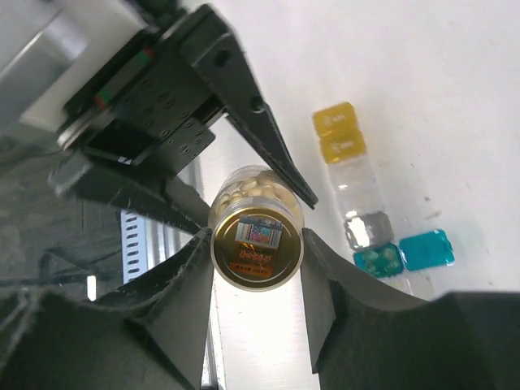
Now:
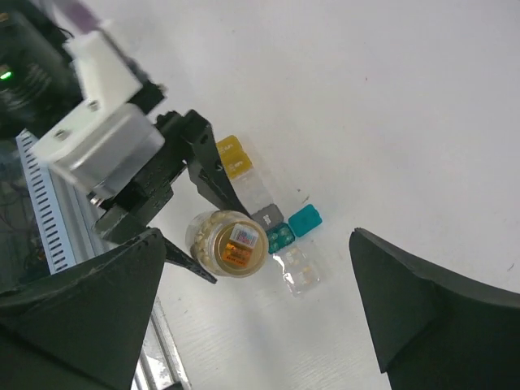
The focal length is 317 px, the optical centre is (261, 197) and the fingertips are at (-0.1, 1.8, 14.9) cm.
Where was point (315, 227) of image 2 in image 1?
[441, 265]
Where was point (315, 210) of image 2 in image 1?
[447, 242]
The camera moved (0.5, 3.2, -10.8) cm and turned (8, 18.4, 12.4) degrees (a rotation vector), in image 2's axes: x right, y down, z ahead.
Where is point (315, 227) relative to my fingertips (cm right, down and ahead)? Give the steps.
In image 1: (441, 265)
Lens distortion: small
Corrected for the turn = (441, 265) rotated by (-8, -18.4, -12.4) degrees = (341, 275)
Shift in y = 275 - 227 = 48 px
Pixels from centre = 275 - 197 = 78 px
Depth = (focal length * move down - pixels from centre * move ahead) / shift = (317 * 3.2 - 78 * (-10.8)) / 48 = (1014.4 - (-842.4)) / 48 = 1856.8 / 48 = 38.7 cm
Right of the camera = (x - centre x) * depth / focal length = (315 - 261) * 38.7 / 317 = 6.6 cm
Down from the camera = (y - centre y) * depth / focal length = (227 - 197) * 38.7 / 317 = 3.7 cm
From the fingertips = (right, down, depth) - fingertips = (6.6, 3.7, 38.7) - (-0.1, 1.8, 14.9) = (6.7, 1.9, 23.8) cm
Is that point where the fingertips would close? no
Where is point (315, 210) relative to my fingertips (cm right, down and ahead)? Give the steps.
In image 1: (447, 242)
Lens distortion: small
Corrected for the turn = (447, 242) rotated by (-8, -18.4, -12.4) degrees = (340, 253)
Shift in y = 253 - 210 = 43 px
Pixels from centre = 253 - 197 = 56 px
Depth = (focal length * move down - pixels from centre * move ahead) / shift = (317 * 3.2 - 56 * (-10.8)) / 43 = (1014.4 - (-604.8)) / 43 = 1619.2 / 43 = 37.7 cm
Right of the camera = (x - centre x) * depth / focal length = (315 - 261) * 37.7 / 317 = 6.4 cm
Down from the camera = (y - centre y) * depth / focal length = (210 - 197) * 37.7 / 317 = 1.5 cm
From the fingertips = (right, down, depth) - fingertips = (6.4, 1.5, 37.7) - (-0.1, 1.8, 14.9) = (6.5, -0.3, 22.8) cm
Is that point where the fingertips would close? no
